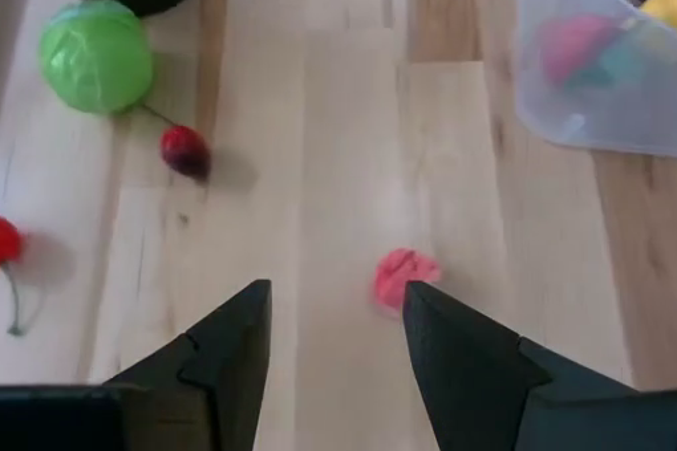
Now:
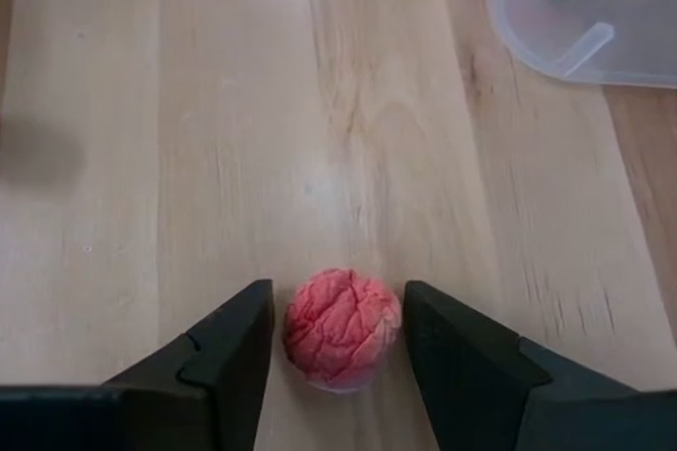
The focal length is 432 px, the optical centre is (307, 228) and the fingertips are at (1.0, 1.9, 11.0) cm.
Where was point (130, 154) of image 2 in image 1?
[284, 176]
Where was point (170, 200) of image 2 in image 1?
[307, 205]
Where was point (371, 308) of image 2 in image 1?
[423, 270]
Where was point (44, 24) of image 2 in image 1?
[236, 95]
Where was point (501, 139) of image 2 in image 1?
[515, 180]
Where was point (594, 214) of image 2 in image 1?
[575, 231]
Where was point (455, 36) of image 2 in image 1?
[491, 112]
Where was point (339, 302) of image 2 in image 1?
[405, 264]
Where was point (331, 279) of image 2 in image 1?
[401, 253]
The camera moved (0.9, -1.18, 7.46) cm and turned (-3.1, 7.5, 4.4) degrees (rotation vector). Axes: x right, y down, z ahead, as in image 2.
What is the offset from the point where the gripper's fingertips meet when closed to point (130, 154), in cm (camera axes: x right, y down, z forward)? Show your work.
Match in image 1: (284, 176)
Lens distortion: small
With the camera's turn undone = (284, 176) rotated by (3.1, -7.5, -4.4) degrees = (221, 155)
Disparity in x = 221 - 130 = 91 px
Pixels from centre = 221 - 307 = -86 px
Depth = (focal length * move right - pixels from centre * move ahead) / disparity = (432 * 0.9 - (-86) * 7.46) / 91 = (388.8 - (-641.56)) / 91 = 1030.36 / 91 = 11.3 cm
Right of the camera = (x - centre x) * depth / focal length = (130 - 307) * 11.3 / 432 = -4.6 cm
Down from the camera = (y - centre y) * depth / focal length = (154 - 228) * 11.3 / 432 = -1.9 cm
From the fingertips = (right, down, depth) - fingertips = (-4.6, -1.9, 11.3) - (1.0, 1.9, 11.0) = (-5.6, -3.8, 0.3) cm
Between the fingers? no
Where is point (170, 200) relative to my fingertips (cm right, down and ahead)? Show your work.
Match in image 1: (307, 205)
Lens distortion: small
With the camera's turn undone = (307, 205) rotated by (3.1, -7.5, -4.4) degrees = (247, 183)
Disparity in x = 247 - 170 = 77 px
Pixels from centre = 247 - 307 = -60 px
Depth = (focal length * move right - pixels from centre * move ahead) / disparity = (432 * 0.9 - (-60) * 7.46) / 77 = (388.8 - (-447.6)) / 77 = 836.4 / 77 = 10.9 cm
Right of the camera = (x - centre x) * depth / focal length = (170 - 307) * 10.9 / 432 = -3.5 cm
Down from the camera = (y - centre y) * depth / focal length = (200 - 228) * 10.9 / 432 = -0.7 cm
From the fingertips = (right, down, depth) - fingertips = (-3.5, -0.7, 10.9) - (1.0, 1.9, 11.0) = (-4.5, -2.6, -0.1) cm
Between the fingers? no
